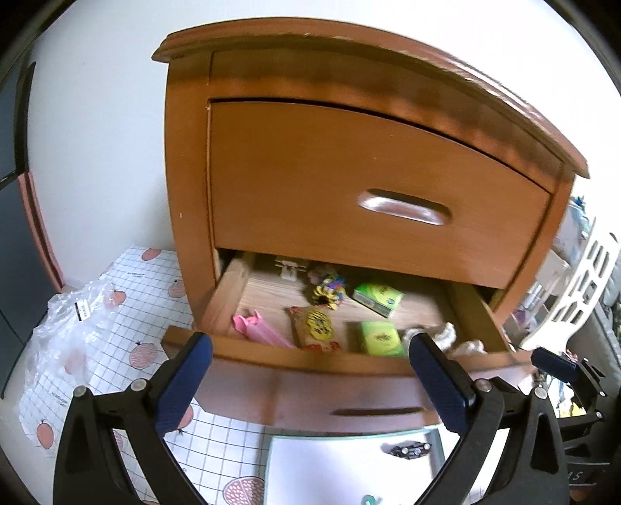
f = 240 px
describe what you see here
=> a brown wooden nightstand stands against a white wall, with its lower drawer pulled out and a few small items and packets inside. dark robot grippers reach in from the bottom of the view, over a white board and a grid-patterned mat with fruit pictures on it. there's a clear plastic bag on the left and a white slatted plastic object on the right.
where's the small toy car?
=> it's on the white board lying on the floor.
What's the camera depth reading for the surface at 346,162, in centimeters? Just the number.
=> 18.4
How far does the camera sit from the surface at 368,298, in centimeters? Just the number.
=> 33.2
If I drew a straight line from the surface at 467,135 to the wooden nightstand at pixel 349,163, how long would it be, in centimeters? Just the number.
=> 11.5
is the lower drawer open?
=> yes, it's pulled open.
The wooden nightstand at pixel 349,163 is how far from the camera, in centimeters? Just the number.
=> 18.5
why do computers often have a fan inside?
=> the fan moves air over the hot parts so they don't overheat.
